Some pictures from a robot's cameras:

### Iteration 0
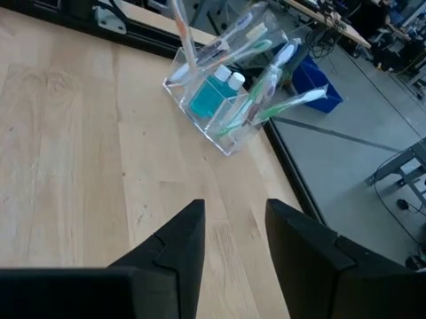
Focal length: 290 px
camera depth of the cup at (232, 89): 47.4 centimetres
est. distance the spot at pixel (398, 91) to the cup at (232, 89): 592.0 centimetres
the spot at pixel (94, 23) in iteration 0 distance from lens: 49.9 centimetres

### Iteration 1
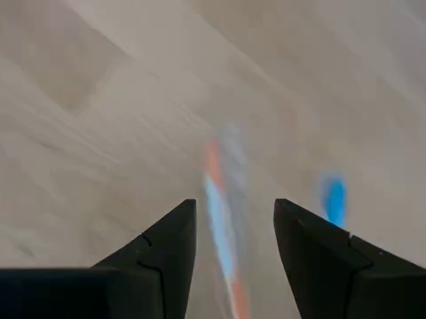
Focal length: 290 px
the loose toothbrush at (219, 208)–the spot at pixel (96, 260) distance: 8.1 centimetres
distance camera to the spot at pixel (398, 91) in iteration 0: 523.9 centimetres
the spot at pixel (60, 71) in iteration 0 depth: 41.5 centimetres

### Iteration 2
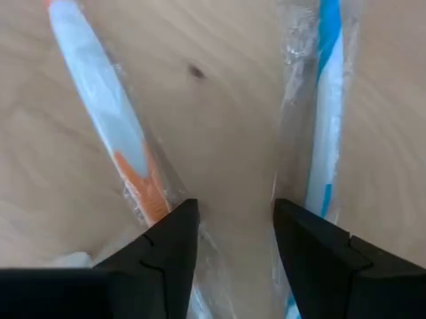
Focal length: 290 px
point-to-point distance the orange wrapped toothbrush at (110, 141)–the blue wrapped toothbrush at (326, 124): 7.7 centimetres
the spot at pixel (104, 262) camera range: 6.1 centimetres

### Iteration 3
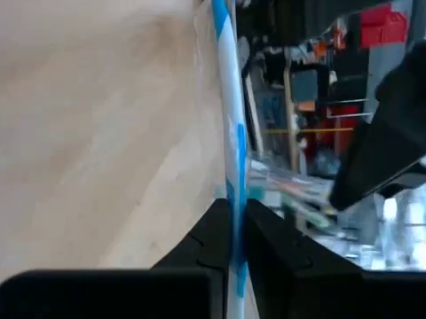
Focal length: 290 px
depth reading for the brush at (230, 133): 10.2 centimetres
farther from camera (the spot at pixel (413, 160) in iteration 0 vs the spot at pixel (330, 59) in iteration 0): The spot at pixel (330, 59) in iteration 0
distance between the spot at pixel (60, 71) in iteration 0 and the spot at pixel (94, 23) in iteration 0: 14.0 centimetres
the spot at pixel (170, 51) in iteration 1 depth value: 17.7 centimetres
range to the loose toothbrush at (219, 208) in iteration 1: 18.3 centimetres
